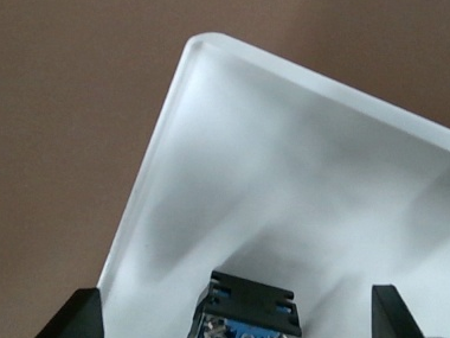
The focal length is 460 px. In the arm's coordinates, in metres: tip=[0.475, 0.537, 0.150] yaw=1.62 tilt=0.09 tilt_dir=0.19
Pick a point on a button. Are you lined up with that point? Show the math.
Button: pixel (244, 332)
Going straight down, the gripper lands at: (238, 279)
Gap right in the image ~ 0.003 m
Gap up in the image ~ -0.009 m
Image right, in the arm's axes = (cos(yaw), sin(yaw)) = (cos(1.62), sin(1.62)) = (-0.049, 0.999)
Image up, in the arm's axes = (-sin(yaw), cos(yaw)) = (-0.999, -0.049)
Move = gap right * image right + gap up * image up = 0.003 * (-0.049, 0.999) + (-0.009) * (-0.999, -0.049) = (0.009, 0.003) m
New position = tip + move = (0.475, 0.537) + (0.009, 0.003) = (0.484, 0.540) m
Distance to move = sqrt(0.009**2 + 0.003**2) = 0.009 m
Lined up (within 0.02 m)? 0.009 < 0.02, so yes
